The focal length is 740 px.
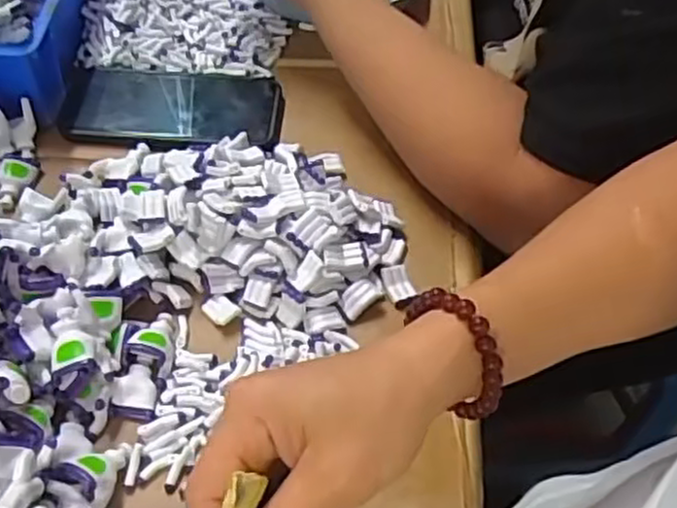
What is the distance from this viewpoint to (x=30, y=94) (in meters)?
0.547

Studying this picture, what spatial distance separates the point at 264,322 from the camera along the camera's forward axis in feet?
1.515

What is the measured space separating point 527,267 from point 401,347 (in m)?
0.073

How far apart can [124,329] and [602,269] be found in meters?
0.271

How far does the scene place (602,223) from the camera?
0.333m

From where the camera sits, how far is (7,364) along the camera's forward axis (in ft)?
1.280

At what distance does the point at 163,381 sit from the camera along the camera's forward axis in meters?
0.428

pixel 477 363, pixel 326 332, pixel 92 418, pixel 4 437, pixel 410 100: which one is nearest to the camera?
pixel 477 363

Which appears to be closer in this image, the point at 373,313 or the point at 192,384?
the point at 192,384

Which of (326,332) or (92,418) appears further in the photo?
(326,332)

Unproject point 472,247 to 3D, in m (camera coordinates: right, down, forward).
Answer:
(0.090, -0.004, 0.521)

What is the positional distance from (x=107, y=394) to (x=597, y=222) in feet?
0.886

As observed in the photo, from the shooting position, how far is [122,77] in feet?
1.958

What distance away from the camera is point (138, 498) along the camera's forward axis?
1.281 feet

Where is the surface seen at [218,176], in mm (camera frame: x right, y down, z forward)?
(-82, -52, 492)

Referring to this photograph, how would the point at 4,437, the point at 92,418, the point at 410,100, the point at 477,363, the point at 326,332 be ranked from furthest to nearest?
1. the point at 410,100
2. the point at 326,332
3. the point at 92,418
4. the point at 4,437
5. the point at 477,363

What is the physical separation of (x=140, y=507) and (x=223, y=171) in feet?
0.733

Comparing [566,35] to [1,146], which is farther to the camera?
[1,146]

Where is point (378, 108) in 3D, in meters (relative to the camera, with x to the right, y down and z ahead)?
(0.026, -0.101, 0.525)

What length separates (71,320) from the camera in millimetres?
412

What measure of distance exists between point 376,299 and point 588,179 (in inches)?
5.55

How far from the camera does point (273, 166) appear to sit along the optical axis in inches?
19.87

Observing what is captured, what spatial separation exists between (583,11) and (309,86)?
24.1 cm
